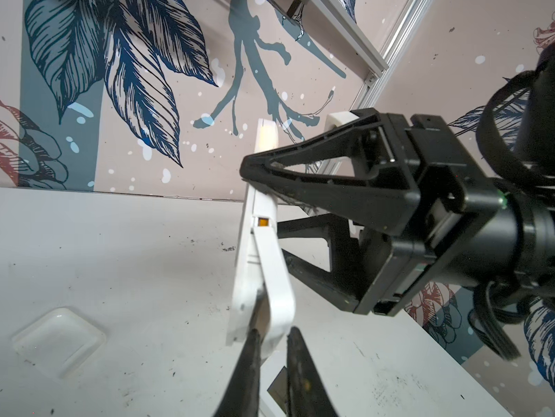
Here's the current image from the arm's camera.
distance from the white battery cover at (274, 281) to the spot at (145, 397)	200 millimeters.
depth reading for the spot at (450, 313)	524 millimeters.
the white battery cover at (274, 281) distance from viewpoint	87 millimeters.
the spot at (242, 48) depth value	422 millimeters.
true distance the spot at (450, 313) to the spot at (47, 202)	752 millimeters.
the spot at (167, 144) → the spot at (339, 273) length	407 millimeters.
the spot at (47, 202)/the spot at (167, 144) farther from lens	The spot at (167, 144).
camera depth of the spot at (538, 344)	434 millimeters.
